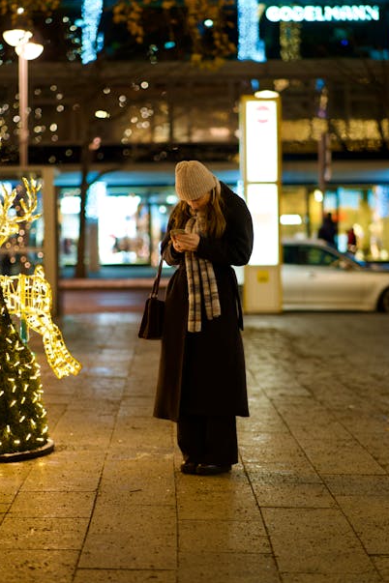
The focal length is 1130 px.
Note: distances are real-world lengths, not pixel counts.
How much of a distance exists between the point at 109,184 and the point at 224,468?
37159 millimetres

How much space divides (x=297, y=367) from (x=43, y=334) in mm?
4826

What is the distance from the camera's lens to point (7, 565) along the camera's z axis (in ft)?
16.1

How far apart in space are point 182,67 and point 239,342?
3526 cm

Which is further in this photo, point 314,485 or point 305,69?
point 305,69

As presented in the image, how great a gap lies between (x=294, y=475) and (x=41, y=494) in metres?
1.61

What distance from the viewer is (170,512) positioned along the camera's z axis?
232 inches

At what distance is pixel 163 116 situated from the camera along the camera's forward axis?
41472mm

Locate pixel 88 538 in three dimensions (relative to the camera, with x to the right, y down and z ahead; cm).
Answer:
(-50, 118, 537)

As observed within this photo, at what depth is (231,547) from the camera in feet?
17.3

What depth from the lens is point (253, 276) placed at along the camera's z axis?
19.6 meters

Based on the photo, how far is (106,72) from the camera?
40366 mm

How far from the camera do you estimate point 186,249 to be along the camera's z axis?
21.7ft

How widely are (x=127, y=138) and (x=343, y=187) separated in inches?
341

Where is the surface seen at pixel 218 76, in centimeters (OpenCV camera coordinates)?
(88, -801, 4203)

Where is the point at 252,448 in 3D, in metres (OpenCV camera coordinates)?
(0.40, 1.08, 7.79)

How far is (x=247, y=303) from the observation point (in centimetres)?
1977

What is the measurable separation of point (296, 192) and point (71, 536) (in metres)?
38.5

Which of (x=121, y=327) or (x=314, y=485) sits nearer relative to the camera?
(x=314, y=485)

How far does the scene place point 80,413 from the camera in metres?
9.24

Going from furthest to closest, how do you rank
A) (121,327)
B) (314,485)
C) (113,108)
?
1. (113,108)
2. (121,327)
3. (314,485)

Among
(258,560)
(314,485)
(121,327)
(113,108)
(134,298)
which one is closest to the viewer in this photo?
(258,560)

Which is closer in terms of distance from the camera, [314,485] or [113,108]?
[314,485]
